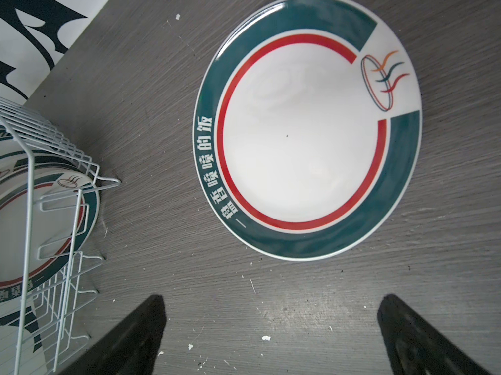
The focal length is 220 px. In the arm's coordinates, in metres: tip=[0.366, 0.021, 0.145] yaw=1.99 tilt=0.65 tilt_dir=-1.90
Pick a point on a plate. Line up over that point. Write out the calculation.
Plate: at (306, 120)
Where the gripper would land: (335, 242)
Gap right in the picture ≈ -0.030 m
Gap up in the picture ≈ 0.094 m
Picture right, in the arm's axes = (cos(yaw), sin(yaw)) = (cos(1.99), sin(1.99)) = (-0.407, 0.913)
Picture up, in the arm's axes = (-sin(yaw), cos(yaw)) = (-0.913, -0.407)
Move = gap right × picture right + gap up × picture up = -0.030 × (-0.407, 0.913) + 0.094 × (-0.913, -0.407) = (-0.074, -0.066) m
New position = tip + move = (0.366, 0.021) + (-0.074, -0.066) = (0.292, -0.045) m
Distance to move = √((-0.074)² + (-0.066)²) = 0.099 m
Lined up to begin with (within 0.02 m)? 0.099 ≥ 0.02, so no
